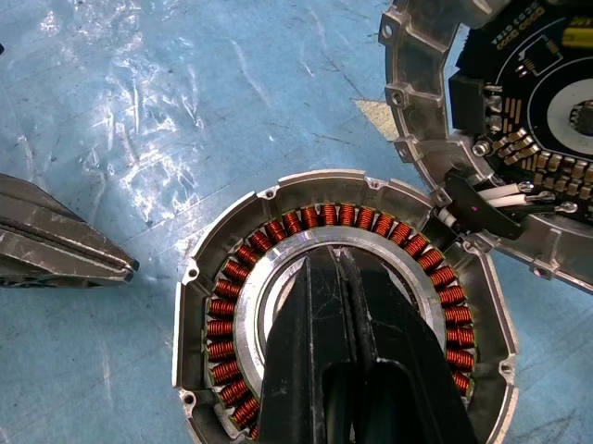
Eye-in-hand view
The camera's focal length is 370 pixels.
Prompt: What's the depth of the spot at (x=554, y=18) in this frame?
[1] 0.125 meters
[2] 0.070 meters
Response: 2

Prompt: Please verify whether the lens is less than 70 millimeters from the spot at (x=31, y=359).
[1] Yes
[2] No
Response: 2

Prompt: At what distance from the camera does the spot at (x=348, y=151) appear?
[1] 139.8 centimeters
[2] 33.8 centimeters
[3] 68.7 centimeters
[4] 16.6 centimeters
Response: 4

